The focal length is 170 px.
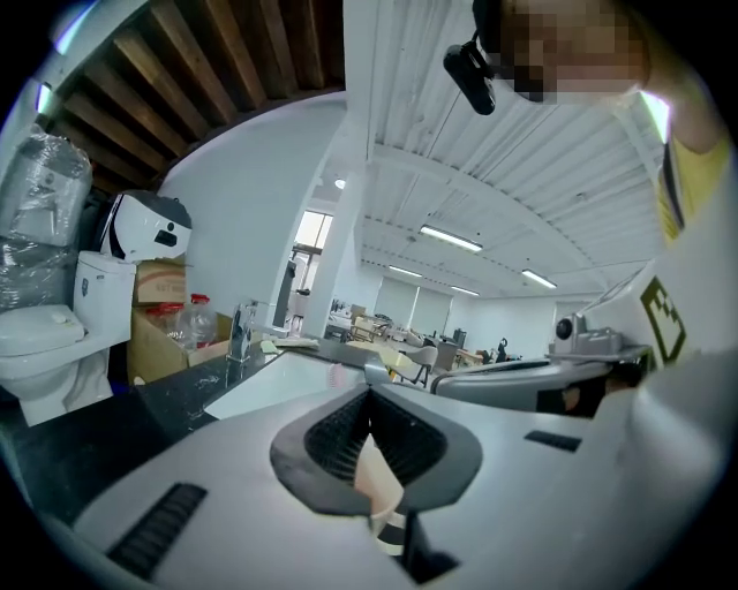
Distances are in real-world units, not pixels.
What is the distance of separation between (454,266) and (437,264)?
0.46 m

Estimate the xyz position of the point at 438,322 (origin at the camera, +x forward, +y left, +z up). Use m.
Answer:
(4.767, -2.046, -0.763)

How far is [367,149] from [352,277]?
3.35 metres

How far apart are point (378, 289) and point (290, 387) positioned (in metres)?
4.38

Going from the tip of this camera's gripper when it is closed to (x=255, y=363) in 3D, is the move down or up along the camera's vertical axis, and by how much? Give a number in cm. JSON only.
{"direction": "down", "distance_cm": 13.7}

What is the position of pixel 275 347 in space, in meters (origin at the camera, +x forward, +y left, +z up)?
(0.540, 0.316, -0.177)

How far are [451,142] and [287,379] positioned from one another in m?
2.35

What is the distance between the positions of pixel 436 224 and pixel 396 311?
252.0 cm

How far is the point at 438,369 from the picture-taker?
11.181 ft

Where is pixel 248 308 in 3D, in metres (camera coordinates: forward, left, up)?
(0.391, 0.302, -0.032)

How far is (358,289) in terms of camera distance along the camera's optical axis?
4724mm

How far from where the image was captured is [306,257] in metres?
6.55

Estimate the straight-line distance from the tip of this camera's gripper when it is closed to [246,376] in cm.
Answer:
41.1

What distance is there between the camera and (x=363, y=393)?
0.314 feet

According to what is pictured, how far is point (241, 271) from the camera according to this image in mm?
981

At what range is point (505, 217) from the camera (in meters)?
2.12

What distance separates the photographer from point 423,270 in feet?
14.42

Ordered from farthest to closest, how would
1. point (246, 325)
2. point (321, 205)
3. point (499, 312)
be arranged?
point (321, 205), point (499, 312), point (246, 325)

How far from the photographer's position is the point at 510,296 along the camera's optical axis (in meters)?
4.34

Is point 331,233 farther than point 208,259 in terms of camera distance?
Yes

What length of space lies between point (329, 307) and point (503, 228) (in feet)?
9.96

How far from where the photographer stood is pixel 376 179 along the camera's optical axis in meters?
2.32

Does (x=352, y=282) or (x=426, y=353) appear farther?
(x=352, y=282)

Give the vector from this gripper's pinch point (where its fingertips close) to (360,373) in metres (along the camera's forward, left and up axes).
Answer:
(0.494, 0.035, -0.234)

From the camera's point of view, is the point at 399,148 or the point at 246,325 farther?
the point at 399,148

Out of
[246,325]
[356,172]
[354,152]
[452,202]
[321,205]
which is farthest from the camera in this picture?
[321,205]

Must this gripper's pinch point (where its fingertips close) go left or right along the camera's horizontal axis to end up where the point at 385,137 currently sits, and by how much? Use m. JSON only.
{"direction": "right", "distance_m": 0.197}
